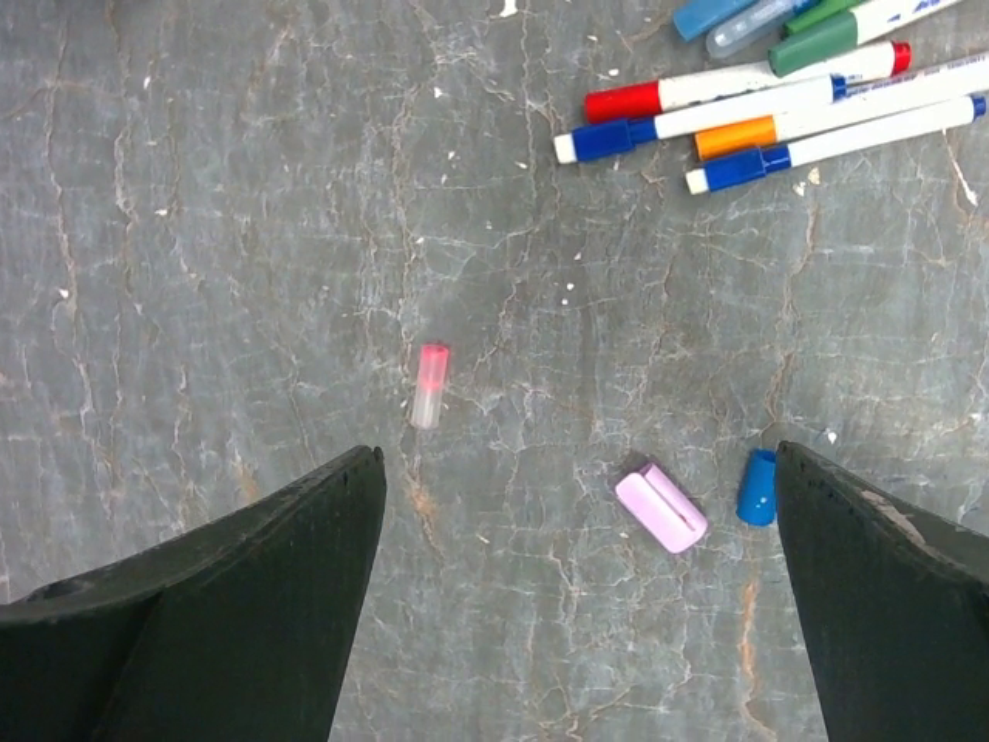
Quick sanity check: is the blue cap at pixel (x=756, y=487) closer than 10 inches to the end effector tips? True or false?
True.
